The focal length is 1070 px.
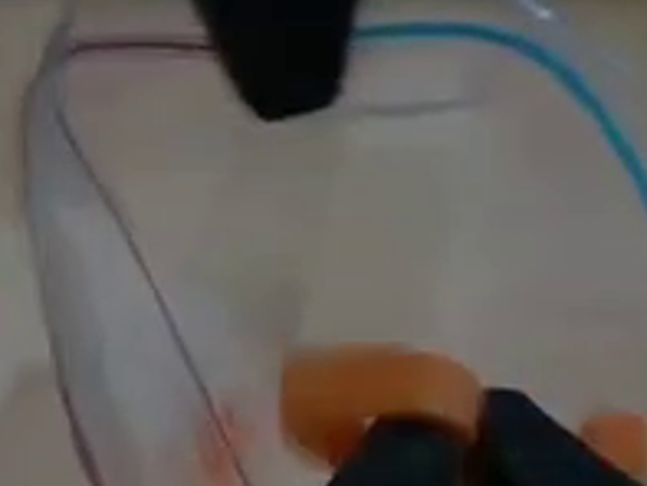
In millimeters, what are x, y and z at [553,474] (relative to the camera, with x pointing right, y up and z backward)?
(18, -18, -81)

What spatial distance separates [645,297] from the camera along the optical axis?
328 millimetres

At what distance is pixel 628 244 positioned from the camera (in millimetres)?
345

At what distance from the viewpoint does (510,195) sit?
1.203ft

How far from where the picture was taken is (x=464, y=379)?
10.4cm

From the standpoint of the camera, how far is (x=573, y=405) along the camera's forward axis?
0.988ft

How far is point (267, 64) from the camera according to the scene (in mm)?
127

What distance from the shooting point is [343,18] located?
12.8 centimetres

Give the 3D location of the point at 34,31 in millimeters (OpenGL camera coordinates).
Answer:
(-126, 93, -469)

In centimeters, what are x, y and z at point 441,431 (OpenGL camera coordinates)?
(1.0, -1.6, -9.3)

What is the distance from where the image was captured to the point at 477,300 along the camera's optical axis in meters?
0.33

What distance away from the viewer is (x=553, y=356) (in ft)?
1.03
